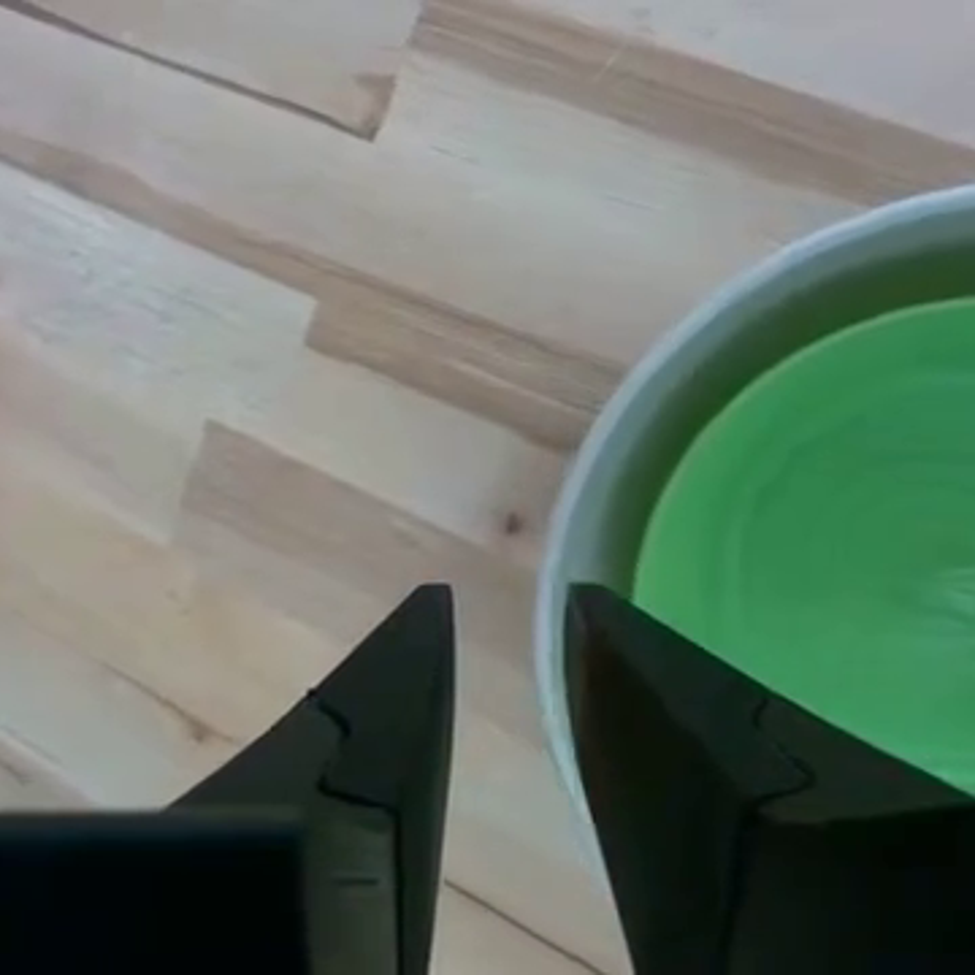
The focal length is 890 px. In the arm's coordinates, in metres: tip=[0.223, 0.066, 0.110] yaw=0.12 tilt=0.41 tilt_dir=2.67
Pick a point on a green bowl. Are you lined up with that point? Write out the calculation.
Green bowl: at (960, 543)
Going straight down, the gripper lands at: (613, 538)
Error right in the image ~ 0.069 m
Error up in the image ~ -0.004 m
Image right, in the arm's axes = (cos(yaw), sin(yaw)) = (cos(0.12), sin(0.12)) = (0.993, 0.120)
Image up, in the arm's axes = (-sin(yaw), cos(yaw)) = (-0.120, 0.993)
Move = error right * image right + error up * image up = 0.069 * (0.993, 0.120) + (-0.004) * (-0.120, 0.993) = (0.069, 0.004) m
Target = tip + move = (0.223, 0.066) + (0.069, 0.004) = (0.292, 0.070) m
Distance to move = sqrt(0.069**2 + 0.004**2) = 0.069 m
Lined up (within 0.02 m)? 0.069 >= 0.02, so no
